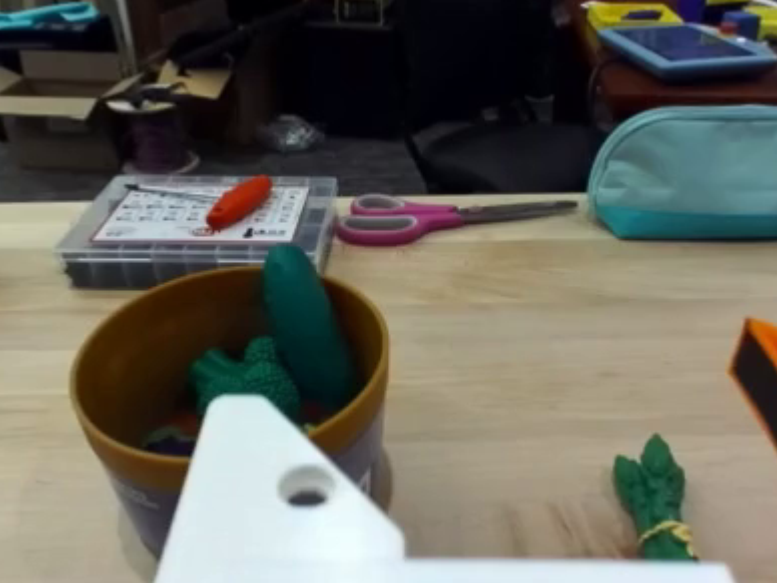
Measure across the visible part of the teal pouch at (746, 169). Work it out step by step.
Actual size ≈ 10.4 cm
Edge pixels: (746, 107), (746, 239)
Size in pixels = 239 - 107 = 132 px
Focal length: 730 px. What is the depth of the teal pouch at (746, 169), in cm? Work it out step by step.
Depth = focal length · actual size / size in pixels = 730 · 10.4 / 132 = 57.5 cm
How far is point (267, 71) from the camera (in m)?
3.066
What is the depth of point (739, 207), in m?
0.576
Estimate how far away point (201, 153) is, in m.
3.087
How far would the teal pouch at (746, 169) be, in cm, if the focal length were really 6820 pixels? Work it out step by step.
Depth = focal length · actual size / size in pixels = 6820 · 10.4 / 132 = 537.3 cm
